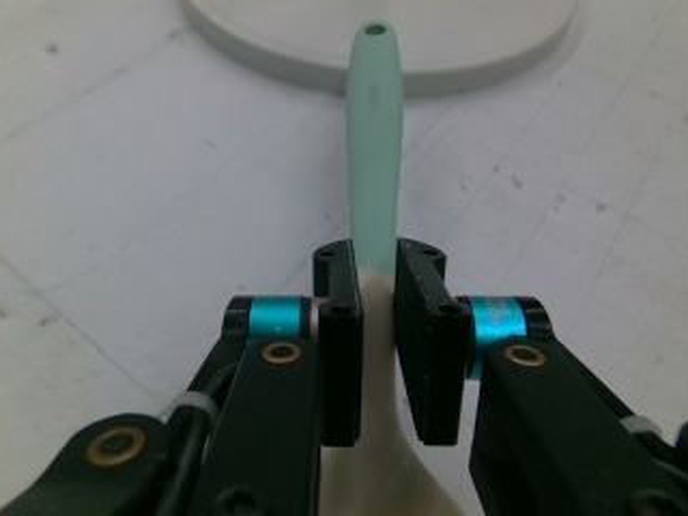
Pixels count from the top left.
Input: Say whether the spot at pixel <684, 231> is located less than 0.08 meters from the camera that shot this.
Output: no
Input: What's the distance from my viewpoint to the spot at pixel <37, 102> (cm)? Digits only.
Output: 18.6
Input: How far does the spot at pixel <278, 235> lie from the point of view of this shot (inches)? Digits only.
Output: 6.1
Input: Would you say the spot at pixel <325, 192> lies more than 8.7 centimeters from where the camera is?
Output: yes
